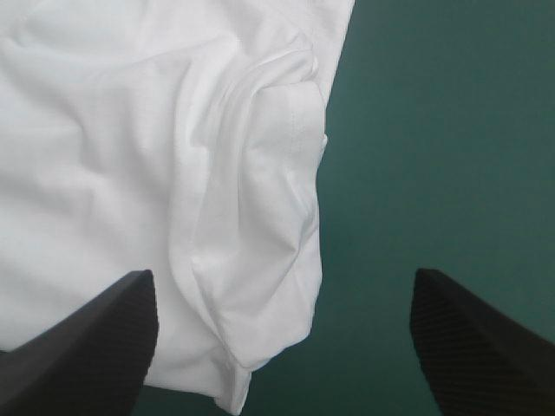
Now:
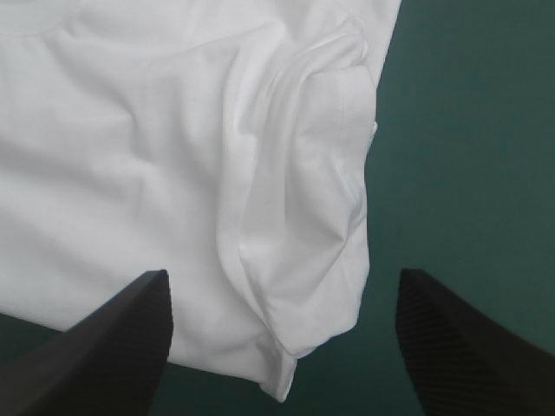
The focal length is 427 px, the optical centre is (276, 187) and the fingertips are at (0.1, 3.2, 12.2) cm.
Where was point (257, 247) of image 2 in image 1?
[210, 260]
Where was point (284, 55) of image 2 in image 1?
[235, 69]
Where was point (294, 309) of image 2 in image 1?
[248, 322]
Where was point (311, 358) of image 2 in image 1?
[266, 370]
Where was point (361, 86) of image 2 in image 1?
[310, 100]
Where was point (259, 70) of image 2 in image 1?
[211, 83]
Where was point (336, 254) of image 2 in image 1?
[289, 266]
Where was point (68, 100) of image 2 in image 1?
[14, 110]
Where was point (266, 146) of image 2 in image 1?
[218, 159]
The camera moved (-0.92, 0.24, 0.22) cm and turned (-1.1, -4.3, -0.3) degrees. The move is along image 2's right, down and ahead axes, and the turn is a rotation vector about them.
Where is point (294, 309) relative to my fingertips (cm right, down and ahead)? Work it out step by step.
In image 1: (248, 322)
Lens distortion: small
Without the rotation = (248, 322) rotated by (1.1, 4.3, 0.3) degrees = (279, 313)
Shift in x = 279 - 294 = -15 px
Pixels from centre = 279 - 276 = 3 px
Depth = (focal length · move right - pixels from centre · move ahead) / shift = (427 · (-0.92) - 3 · 0.22) / (-15) = (-392.84 - 0.66) / (-15) = -393.5 / (-15) = 26.2 cm
Right of the camera = (x - centre x) · depth / focal length = (294 - 276) · 26.2 / 427 = 1.1 cm
Down from the camera = (y - centre y) · depth / focal length = (309 - 187) · 26.2 / 427 = 7.5 cm
From the fingertips = (right, down, depth) - fingertips = (1.1, 7.5, 26.2) - (0.1, 3.2, 12.2) = (1.0, 4.3, 14.0) cm
Between the fingers? no
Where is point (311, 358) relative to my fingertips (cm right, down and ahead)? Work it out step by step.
In image 1: (266, 370)
Lens distortion: small
Without the rotation = (266, 370) rotated by (1.1, 4.3, 0.3) degrees = (297, 361)
Shift in x = 297 - 311 = -14 px
Pixels from centre = 297 - 276 = 21 px
Depth = (focal length · move right - pixels from centre · move ahead) / shift = (427 · (-0.92) - 21 · 0.22) / (-14) = (-392.84 - 4.62) / (-14) = -397.46 / (-14) = 28.4 cm
Right of the camera = (x - centre x) · depth / focal length = (311 - 276) · 28.4 / 427 = 2.3 cm
Down from the camera = (y - centre y) · depth / focal length = (358 - 187) · 28.4 / 427 = 11.4 cm
From the fingertips = (right, down, depth) - fingertips = (2.3, 11.4, 28.4) - (0.1, 3.2, 12.2) = (2.2, 8.2, 16.2) cm
Between the fingers? no
